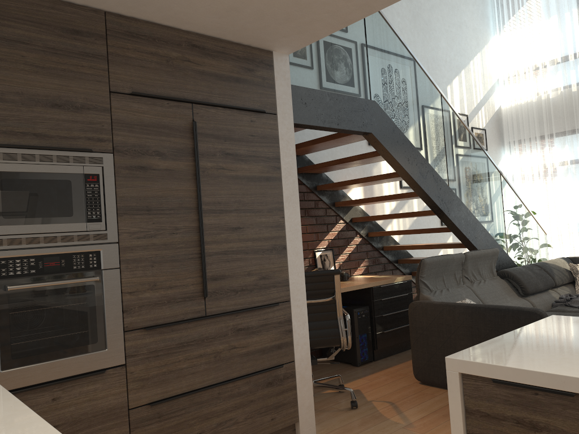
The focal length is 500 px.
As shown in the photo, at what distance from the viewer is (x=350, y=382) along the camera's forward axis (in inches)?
163

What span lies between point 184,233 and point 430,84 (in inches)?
119

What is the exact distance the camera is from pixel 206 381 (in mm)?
2639

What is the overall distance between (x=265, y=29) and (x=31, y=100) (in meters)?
1.28

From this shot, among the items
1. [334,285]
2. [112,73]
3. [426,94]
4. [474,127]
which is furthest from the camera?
[474,127]

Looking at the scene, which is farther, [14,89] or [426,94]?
[426,94]

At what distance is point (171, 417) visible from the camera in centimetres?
249

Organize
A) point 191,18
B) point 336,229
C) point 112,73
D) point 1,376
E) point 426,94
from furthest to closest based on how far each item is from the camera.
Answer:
point 336,229, point 426,94, point 191,18, point 112,73, point 1,376

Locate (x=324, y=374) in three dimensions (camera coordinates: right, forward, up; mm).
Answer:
(306, 4417, -1392)

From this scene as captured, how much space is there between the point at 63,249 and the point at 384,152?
2680 millimetres

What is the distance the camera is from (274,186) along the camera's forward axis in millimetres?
3044

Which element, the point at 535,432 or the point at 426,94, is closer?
the point at 535,432

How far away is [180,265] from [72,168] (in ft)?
2.32

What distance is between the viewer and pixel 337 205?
5311 millimetres

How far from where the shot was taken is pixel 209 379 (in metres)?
2.65

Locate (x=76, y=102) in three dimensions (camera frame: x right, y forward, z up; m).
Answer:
(-0.98, 2.30, 0.53)

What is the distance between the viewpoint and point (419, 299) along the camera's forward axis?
4.06 metres

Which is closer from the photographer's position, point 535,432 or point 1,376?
point 535,432

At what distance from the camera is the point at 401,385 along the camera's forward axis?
396cm

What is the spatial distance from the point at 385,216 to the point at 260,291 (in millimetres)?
2551

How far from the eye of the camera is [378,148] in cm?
408

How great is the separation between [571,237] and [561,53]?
2.65 metres

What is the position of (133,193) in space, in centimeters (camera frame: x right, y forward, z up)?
(-76, 245, 11)
